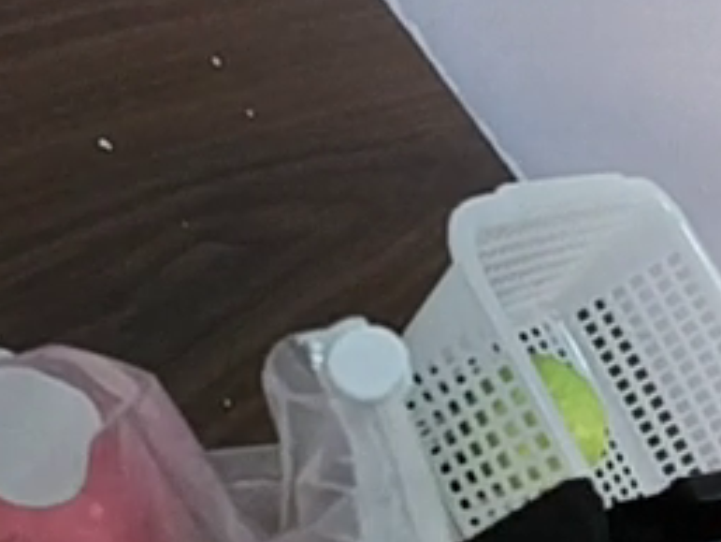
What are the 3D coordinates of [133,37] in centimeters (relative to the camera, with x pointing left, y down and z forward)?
(12.1, -12.6, 48.8)

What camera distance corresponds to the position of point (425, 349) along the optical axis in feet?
1.410

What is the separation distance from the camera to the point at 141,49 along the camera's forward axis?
19.24 inches

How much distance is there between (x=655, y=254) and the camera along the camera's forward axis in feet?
1.900

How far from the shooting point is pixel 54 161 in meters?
0.408

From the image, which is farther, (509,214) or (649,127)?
(649,127)

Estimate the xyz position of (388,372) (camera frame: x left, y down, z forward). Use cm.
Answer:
(-0.5, 1.8, 17.0)

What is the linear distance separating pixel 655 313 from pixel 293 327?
0.255 meters

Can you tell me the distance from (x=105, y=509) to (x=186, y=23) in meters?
0.381

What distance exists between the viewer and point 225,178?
1.572ft

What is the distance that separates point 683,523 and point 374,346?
6.5 centimetres

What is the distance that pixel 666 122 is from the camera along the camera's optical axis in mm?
659

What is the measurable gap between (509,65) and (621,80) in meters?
0.090

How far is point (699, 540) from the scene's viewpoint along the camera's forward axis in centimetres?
14.3

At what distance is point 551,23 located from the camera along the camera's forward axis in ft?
2.266

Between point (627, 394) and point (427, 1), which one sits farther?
point (427, 1)

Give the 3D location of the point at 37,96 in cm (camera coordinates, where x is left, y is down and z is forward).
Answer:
(15.0, -8.4, 42.2)

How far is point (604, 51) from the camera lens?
673 millimetres

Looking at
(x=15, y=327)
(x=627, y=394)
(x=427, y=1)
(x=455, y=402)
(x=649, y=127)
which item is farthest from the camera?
(x=427, y=1)

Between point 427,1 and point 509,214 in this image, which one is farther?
point 427,1

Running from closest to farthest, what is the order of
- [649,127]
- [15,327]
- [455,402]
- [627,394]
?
1. [15,327]
2. [455,402]
3. [627,394]
4. [649,127]

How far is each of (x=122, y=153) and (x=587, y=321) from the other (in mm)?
320

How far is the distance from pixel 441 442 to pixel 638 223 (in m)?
0.221
